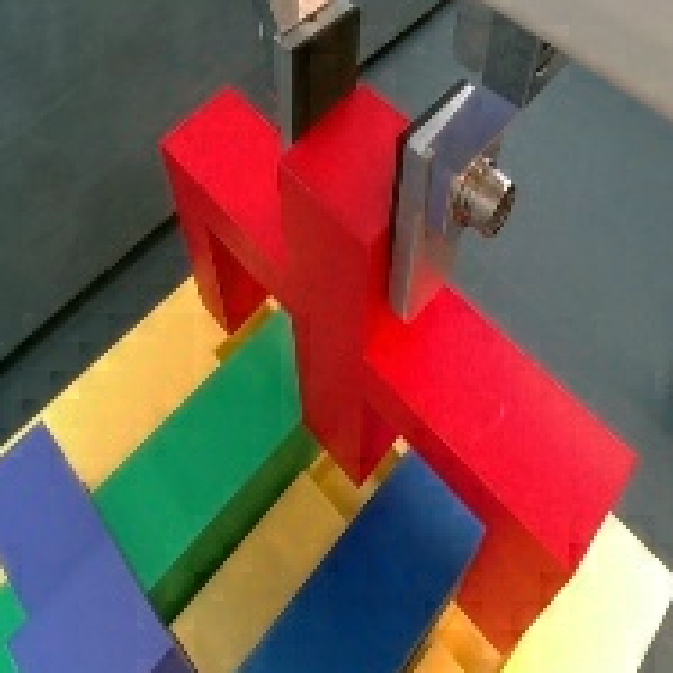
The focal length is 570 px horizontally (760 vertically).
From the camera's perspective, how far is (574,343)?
0.333 meters

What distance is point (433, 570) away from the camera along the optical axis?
193 millimetres

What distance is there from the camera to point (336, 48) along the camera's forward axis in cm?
12.9

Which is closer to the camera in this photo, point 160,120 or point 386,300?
point 386,300

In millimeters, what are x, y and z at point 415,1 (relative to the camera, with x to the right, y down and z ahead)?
(64, -203, 458)

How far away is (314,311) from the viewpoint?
6.01 inches

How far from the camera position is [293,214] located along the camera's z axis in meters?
0.136

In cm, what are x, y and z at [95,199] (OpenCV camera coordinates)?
(-14.5, -6.2, 33.5)

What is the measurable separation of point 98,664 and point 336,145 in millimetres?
110

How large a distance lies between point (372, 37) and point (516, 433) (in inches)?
14.12

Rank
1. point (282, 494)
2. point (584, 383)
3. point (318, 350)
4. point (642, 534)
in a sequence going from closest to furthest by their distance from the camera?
point (318, 350) → point (282, 494) → point (642, 534) → point (584, 383)

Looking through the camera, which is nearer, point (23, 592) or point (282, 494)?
point (23, 592)

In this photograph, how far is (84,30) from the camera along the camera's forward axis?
0.327 m

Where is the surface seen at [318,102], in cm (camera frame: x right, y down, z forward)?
(-0.4, -4.1, 13.3)

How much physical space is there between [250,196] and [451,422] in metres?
0.079

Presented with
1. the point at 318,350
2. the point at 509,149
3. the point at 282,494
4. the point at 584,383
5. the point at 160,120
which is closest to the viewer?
the point at 318,350

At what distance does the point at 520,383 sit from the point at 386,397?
0.033m

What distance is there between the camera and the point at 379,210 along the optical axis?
12.2 cm

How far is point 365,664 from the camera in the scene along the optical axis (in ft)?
0.589

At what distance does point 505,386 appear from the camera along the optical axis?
5.50 inches

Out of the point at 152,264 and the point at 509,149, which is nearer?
the point at 152,264

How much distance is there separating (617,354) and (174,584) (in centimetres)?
26.4

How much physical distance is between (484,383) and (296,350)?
61 mm
